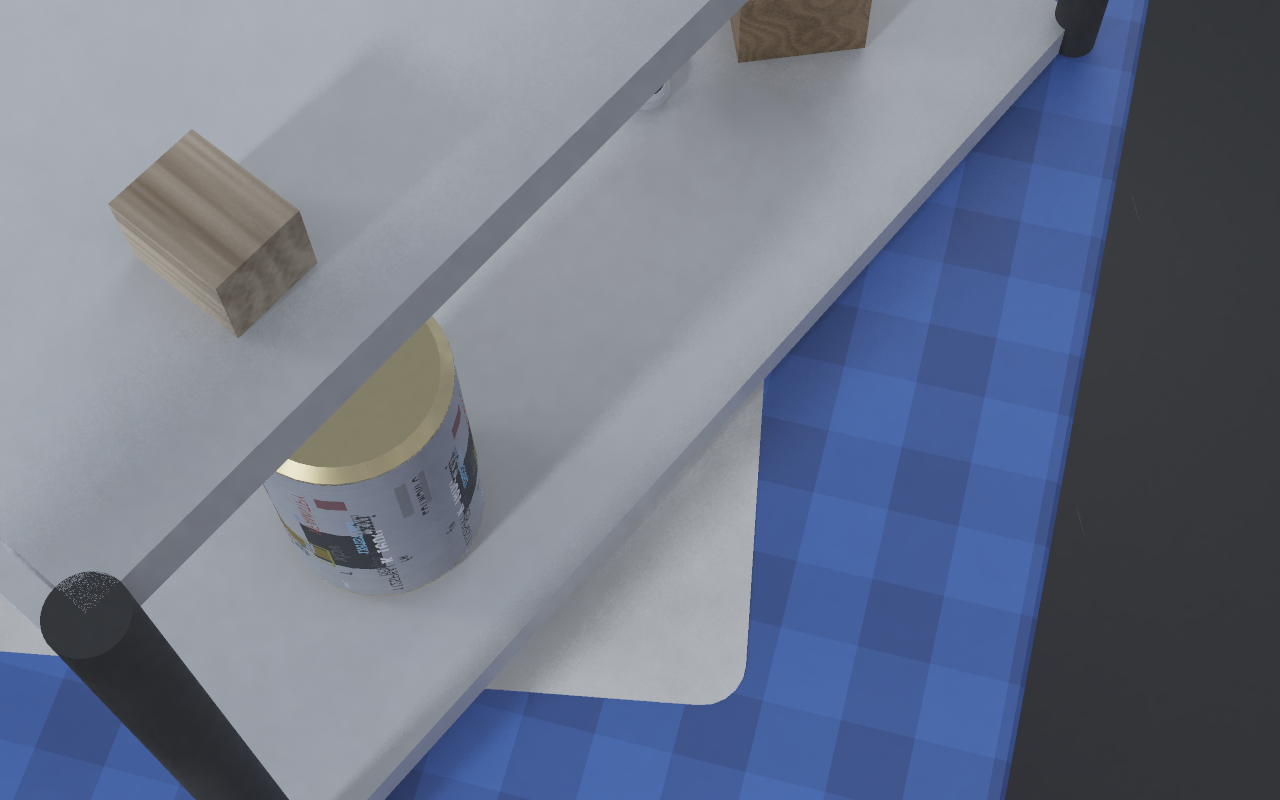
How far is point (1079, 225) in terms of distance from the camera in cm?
76.4

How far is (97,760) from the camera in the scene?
2.210ft

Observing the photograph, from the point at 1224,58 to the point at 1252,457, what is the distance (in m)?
0.42

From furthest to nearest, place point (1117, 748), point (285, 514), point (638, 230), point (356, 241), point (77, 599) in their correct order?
point (1117, 748)
point (638, 230)
point (285, 514)
point (356, 241)
point (77, 599)

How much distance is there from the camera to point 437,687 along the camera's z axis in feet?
2.18

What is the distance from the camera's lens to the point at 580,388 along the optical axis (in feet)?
2.35

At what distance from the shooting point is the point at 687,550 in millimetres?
704

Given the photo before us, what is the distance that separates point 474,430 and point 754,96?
18.9 cm

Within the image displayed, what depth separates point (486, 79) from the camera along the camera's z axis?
0.47 m

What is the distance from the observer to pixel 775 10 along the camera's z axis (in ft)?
2.47

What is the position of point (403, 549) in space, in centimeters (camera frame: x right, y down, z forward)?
(-8.2, 5.2, 64.2)

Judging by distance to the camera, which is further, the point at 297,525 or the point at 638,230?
the point at 638,230

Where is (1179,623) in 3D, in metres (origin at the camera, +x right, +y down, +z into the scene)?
(0.443, 0.183, 1.524)

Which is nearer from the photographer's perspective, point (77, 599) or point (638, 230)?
point (77, 599)

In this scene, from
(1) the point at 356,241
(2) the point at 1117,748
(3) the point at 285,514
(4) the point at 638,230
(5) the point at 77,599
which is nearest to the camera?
(5) the point at 77,599

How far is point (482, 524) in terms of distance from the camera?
0.69m

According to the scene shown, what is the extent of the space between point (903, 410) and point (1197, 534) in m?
0.91

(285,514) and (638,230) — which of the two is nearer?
(285,514)

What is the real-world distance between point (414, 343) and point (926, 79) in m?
0.28

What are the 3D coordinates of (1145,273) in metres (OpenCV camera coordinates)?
(0.454, -0.114, 1.669)

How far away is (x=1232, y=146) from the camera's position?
5.666 ft

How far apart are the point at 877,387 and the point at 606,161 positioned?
0.14 m
